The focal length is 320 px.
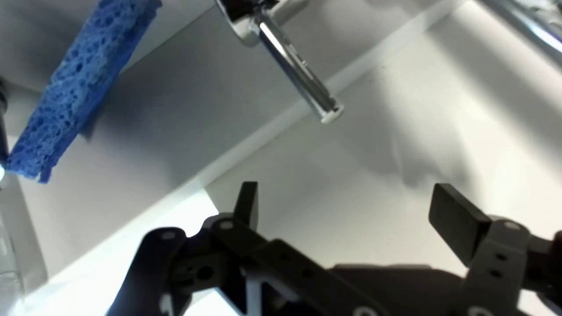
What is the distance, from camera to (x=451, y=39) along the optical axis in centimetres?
20.8

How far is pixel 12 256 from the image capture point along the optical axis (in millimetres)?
193

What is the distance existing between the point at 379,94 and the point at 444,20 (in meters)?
0.065

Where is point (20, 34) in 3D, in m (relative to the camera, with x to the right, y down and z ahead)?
(-0.142, -0.068, 0.175)

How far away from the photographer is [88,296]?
0.730 ft

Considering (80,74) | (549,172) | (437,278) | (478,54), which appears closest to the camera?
(437,278)

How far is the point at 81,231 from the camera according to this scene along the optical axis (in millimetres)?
206

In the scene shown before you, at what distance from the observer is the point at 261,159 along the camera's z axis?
0.701 ft

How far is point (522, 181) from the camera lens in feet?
0.593

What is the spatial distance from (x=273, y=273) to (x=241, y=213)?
0.045 metres

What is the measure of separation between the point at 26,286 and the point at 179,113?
0.459 feet

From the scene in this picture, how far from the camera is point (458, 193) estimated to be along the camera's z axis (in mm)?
141

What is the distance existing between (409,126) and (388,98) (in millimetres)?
23

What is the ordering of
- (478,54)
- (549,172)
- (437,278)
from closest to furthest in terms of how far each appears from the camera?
(437,278) → (549,172) → (478,54)

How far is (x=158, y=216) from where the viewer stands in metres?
0.212

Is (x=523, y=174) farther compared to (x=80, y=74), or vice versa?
(x=523, y=174)

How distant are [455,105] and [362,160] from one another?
66 mm

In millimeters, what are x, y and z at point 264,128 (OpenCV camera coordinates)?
(-11, -19, 199)

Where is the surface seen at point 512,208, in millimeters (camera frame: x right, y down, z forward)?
(127, 27, 179)

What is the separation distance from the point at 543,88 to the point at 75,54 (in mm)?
248

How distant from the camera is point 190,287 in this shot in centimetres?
11.3

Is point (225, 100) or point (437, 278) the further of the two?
point (225, 100)

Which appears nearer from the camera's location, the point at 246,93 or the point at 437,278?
the point at 437,278
